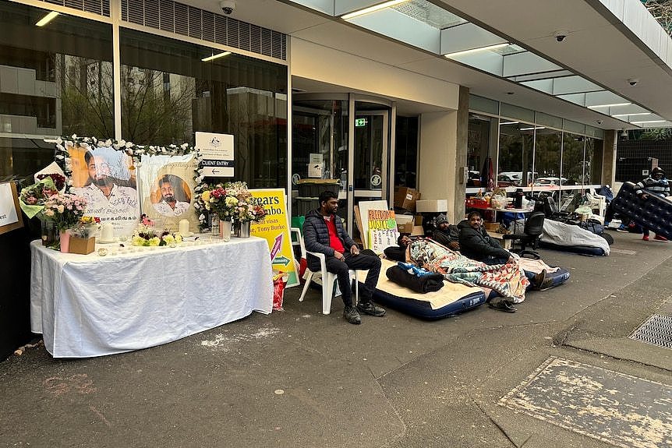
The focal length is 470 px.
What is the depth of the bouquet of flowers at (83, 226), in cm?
371.7
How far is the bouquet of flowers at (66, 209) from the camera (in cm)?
365.4
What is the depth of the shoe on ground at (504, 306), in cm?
510.2
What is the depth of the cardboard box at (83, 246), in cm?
370.7
